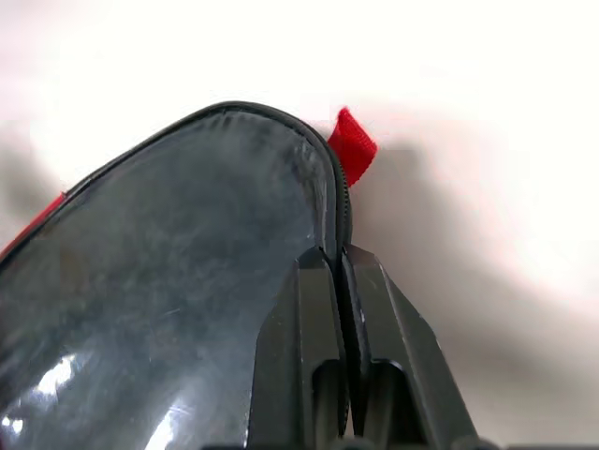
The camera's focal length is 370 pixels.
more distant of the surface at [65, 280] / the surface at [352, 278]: surface at [65, 280]
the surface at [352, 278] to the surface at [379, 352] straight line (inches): 0.7
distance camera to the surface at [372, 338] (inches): 2.5
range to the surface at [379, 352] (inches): 2.4
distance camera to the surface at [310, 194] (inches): 4.5
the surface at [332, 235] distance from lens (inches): 3.6
